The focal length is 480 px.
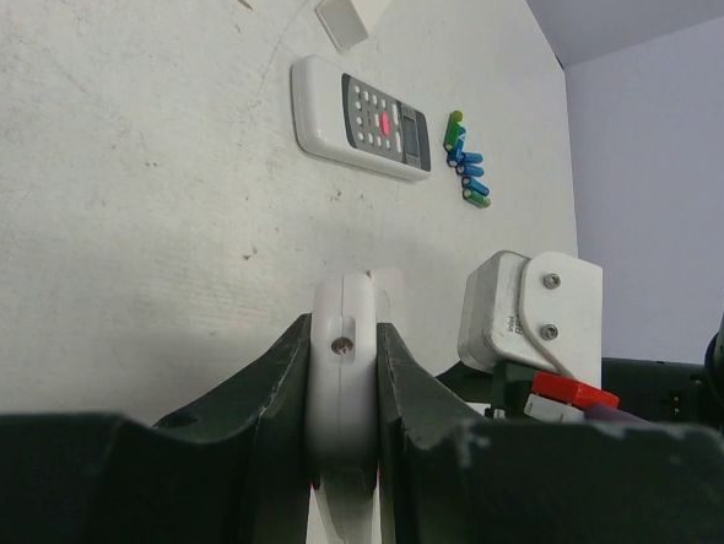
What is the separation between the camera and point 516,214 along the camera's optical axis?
1.844 feet

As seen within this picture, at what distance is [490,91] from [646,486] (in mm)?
560

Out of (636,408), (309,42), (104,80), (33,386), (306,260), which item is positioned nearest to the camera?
(33,386)

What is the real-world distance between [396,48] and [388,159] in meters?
0.116

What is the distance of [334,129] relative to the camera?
270mm

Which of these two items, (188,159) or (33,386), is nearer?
(33,386)

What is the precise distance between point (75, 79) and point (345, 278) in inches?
5.21

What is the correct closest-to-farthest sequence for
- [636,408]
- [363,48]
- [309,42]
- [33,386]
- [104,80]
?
[33,386] < [104,80] < [636,408] < [309,42] < [363,48]

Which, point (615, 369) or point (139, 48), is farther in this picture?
point (615, 369)

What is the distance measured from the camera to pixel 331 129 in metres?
0.269

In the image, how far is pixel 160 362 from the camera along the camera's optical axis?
189 mm

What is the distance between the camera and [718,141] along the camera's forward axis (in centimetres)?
73.4

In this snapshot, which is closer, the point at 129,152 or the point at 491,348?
the point at 491,348

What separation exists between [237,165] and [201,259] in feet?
0.169

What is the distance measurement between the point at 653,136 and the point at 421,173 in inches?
25.35

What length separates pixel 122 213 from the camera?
18.3cm

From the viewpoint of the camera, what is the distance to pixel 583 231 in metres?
0.830

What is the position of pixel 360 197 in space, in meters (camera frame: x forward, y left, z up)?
(0.310, 0.001, 0.048)

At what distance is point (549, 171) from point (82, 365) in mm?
676

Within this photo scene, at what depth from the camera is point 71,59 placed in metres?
0.173

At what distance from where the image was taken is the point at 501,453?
0.032 m

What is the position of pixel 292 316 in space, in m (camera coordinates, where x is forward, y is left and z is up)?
(0.250, 0.036, -0.023)

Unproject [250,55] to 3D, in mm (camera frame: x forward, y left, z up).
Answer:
(245, 57, 110)
